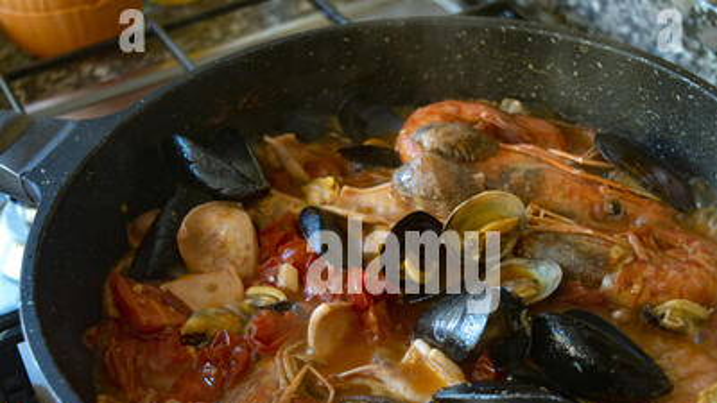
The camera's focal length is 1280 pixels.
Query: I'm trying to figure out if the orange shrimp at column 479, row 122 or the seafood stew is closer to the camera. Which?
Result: The seafood stew
